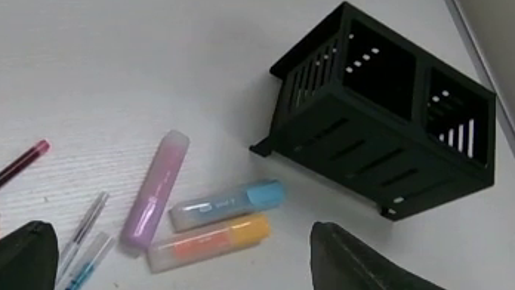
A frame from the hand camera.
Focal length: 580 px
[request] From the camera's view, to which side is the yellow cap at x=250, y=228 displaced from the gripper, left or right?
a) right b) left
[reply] a)
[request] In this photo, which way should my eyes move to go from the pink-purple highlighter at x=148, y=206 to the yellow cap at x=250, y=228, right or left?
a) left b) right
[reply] b)
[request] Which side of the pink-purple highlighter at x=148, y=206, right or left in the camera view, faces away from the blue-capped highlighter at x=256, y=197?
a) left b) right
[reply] a)
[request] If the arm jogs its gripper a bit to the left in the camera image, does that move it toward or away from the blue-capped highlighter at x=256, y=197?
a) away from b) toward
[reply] a)
